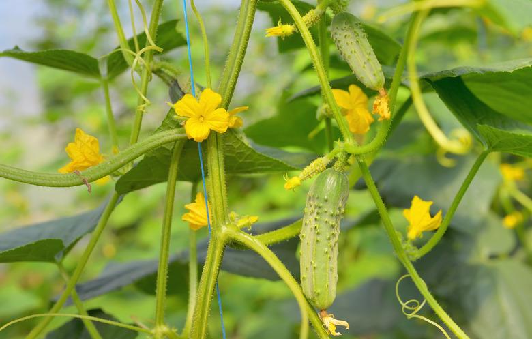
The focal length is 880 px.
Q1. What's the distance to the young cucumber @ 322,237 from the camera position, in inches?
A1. 22.9 in.

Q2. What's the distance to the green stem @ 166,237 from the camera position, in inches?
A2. 26.0 in.

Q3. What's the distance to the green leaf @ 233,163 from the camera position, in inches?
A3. 26.9 in.

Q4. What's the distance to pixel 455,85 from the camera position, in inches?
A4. 28.8 in.

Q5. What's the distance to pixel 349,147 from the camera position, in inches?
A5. 23.7 in.

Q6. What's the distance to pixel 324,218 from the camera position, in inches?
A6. 23.1 in.

